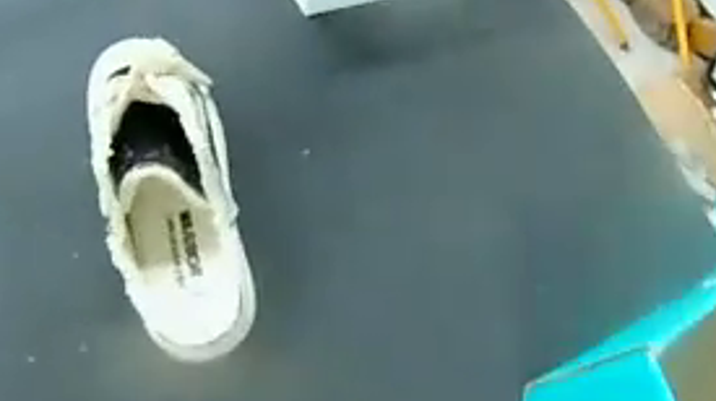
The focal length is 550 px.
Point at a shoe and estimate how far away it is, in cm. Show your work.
Position in the image: (157, 134)
Opposite edges: (103, 213), (231, 187)
Apparent size = sqrt((231 - 103)**2 + (213 - 187)**2) = 131 px
True size ~ 8.2 cm
Distance = focal length * true size / apparent size = 550 * 8.2 / 131 = 34.4 cm
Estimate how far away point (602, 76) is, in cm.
51.0
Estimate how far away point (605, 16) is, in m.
1.626
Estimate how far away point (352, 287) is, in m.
0.398
